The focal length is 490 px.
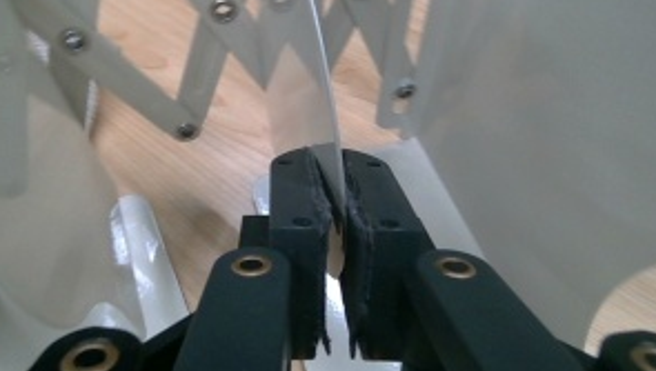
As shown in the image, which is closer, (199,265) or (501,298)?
(501,298)

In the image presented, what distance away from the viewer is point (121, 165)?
23.5 centimetres

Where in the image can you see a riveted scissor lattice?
(227,14)

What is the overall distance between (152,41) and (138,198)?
0.12m

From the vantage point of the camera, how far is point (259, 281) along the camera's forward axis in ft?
0.22

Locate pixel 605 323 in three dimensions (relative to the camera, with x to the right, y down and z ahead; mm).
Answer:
(106, 53, 195)

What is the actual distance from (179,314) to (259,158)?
84 mm

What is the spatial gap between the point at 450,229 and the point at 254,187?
0.299 feet

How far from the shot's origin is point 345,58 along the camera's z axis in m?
0.28

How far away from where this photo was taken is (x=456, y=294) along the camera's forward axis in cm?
6.7

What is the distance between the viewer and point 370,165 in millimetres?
101

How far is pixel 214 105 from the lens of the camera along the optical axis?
25.7 centimetres

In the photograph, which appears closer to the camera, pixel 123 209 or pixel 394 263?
pixel 394 263

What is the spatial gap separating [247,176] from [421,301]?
0.562 feet

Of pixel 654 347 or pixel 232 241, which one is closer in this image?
pixel 654 347

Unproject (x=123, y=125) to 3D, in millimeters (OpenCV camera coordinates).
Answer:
(-110, -32, 250)

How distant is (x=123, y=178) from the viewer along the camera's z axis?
23.0cm

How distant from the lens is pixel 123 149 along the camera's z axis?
0.790 feet
